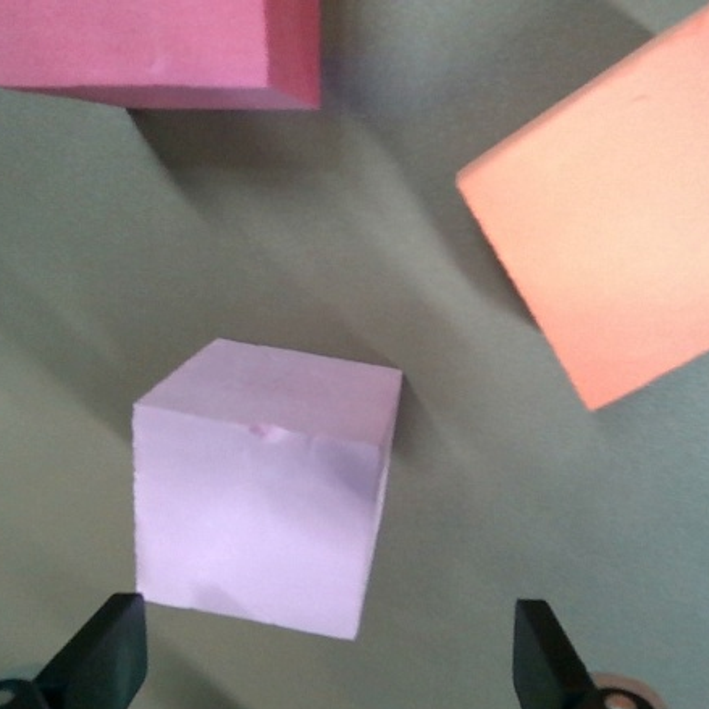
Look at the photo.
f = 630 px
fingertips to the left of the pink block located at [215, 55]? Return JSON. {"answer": false}
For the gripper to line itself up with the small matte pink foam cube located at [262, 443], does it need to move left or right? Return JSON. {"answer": "left"}
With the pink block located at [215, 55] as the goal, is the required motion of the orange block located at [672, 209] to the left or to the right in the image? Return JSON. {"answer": "left"}
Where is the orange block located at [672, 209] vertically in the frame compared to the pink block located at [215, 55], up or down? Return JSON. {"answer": "down"}
